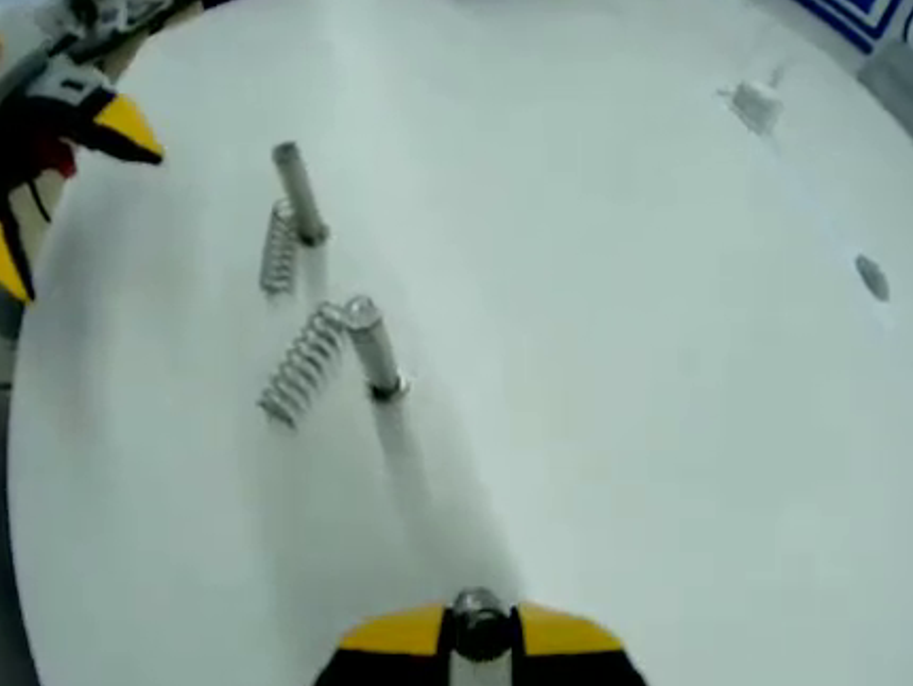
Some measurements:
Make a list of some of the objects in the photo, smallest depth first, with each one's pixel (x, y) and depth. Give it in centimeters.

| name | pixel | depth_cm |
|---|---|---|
| metal coil spring | [311, 355] | 17.9 |
| metal coil spring | [279, 253] | 19.5 |

